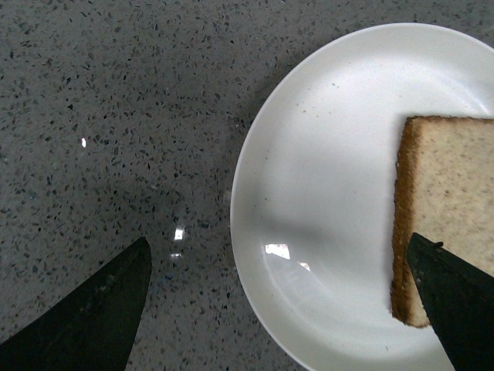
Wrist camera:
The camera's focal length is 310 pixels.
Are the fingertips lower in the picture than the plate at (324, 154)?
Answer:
yes
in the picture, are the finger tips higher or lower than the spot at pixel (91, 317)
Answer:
higher
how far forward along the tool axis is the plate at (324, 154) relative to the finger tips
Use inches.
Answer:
2.8 inches
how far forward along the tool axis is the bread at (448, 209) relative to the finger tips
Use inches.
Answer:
2.1 inches
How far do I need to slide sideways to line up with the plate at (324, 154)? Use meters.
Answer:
0.031 meters right
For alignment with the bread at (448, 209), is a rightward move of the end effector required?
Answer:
yes
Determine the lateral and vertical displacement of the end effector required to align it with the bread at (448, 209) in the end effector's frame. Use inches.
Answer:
3.7 inches right, 0.8 inches down
